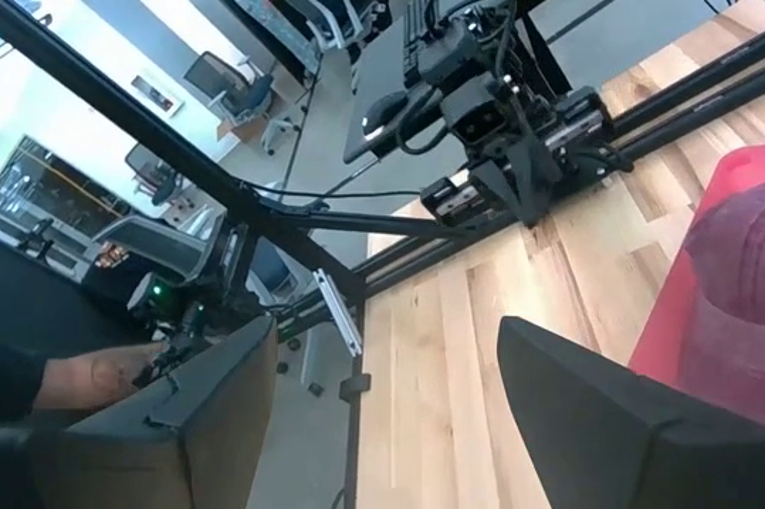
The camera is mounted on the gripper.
Prompt: How far does the hand have to reach forward to get level with the maroon cap at 744,346?
A) 7.6 inches
B) 4.8 inches
Response: A

Prompt: Is the target, the maroon cap at 744,346, left or right of where the fingers are?
A) right
B) left
Response: A

Prompt: How far do you have to raise or lower the gripper, in its own frame, to point straight at the maroon cap at 744,346?
A) up: 4.8 inches
B) down: 4.8 inches
Response: B

